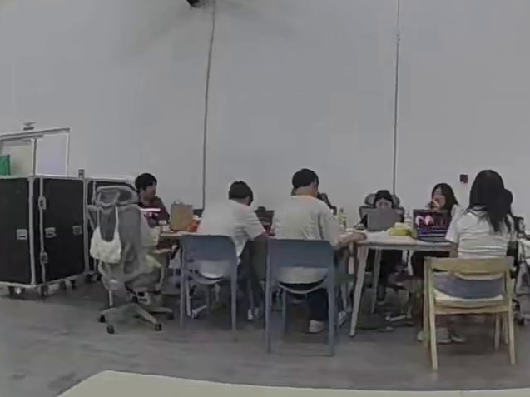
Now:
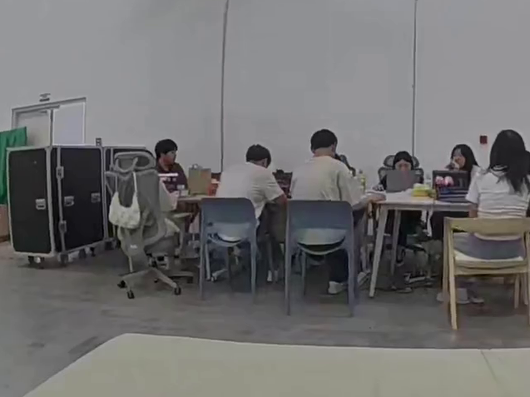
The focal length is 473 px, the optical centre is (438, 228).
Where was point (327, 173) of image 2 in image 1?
[308, 212]
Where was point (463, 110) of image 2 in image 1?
[444, 149]
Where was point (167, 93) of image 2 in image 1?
[150, 127]
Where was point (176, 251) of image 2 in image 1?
[157, 287]
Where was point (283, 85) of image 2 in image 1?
[265, 122]
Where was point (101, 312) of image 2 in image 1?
[81, 346]
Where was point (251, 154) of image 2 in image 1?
[233, 191]
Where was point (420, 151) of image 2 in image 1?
[401, 191]
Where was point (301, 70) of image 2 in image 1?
[284, 107]
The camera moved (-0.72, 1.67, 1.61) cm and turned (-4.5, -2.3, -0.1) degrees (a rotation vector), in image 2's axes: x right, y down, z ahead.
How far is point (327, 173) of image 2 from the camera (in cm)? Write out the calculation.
In image 1: (308, 212)
Lens distortion: small
Without the rotation = (308, 212) rotated by (4.5, 2.3, 0.1) degrees = (328, 175)
Parallax in y = 175 - 173 = 2 px, too small to triangulate
Depth by eye ≈ 314.9 cm
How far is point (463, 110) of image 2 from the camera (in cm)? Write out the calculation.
In image 1: (444, 149)
Lens distortion: small
Without the rotation = (444, 149) rotated by (4.5, 2.3, 0.1) degrees = (463, 110)
Parallax in x = 463 - 463 = 0 px, too small to triangulate
Depth by eye ≈ 597.8 cm
